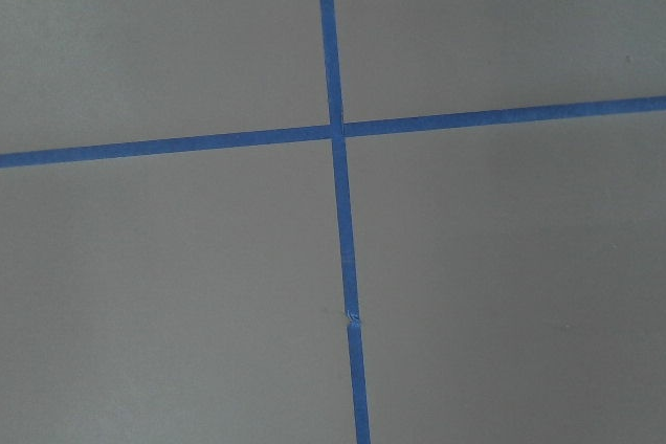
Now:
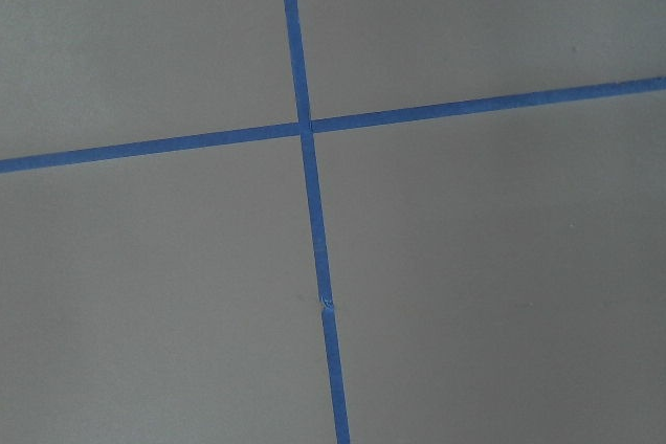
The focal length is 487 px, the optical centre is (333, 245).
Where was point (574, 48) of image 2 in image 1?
[628, 57]
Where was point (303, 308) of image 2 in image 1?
[327, 321]
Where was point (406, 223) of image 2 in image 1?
[440, 237]
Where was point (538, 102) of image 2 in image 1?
[587, 113]
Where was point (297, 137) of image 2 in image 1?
[328, 141]
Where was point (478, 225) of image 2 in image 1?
[516, 242]
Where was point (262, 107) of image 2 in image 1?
[292, 107]
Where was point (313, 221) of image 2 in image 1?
[342, 231]
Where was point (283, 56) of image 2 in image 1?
[316, 53]
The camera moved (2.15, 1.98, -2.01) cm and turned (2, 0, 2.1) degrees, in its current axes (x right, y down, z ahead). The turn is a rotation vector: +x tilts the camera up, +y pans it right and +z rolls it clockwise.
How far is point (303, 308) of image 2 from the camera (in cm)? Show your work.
In image 1: (327, 321)
Lens distortion: small
Without the rotation = (327, 321) rotated by (-2, 0, -2.1) degrees = (330, 339)
Parallax in y = 339 - 308 = 31 px
Pixels from centre = 339 - 245 = 94 px
Depth = (focal length * move down - pixels from centre * move ahead) / parallax = (487 * 1.98 - 94 * (-2.01)) / 31 = (964.26 - (-188.94)) / 31 = 1153.2 / 31 = 37.2 cm
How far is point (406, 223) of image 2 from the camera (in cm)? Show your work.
In image 1: (440, 237)
Lens distortion: small
Without the rotation = (440, 237) rotated by (-2, 0, -2.1) degrees = (440, 250)
Parallax in x = 440 - 406 = 34 px
Pixels from centre = 440 - 333 = 107 px
Depth = (focal length * move right - pixels from centre * move ahead) / parallax = (487 * 2.15 - 107 * (-2.01)) / 34 = (1047.05 - (-215.07)) / 34 = 1262.12 / 34 = 37.1 cm
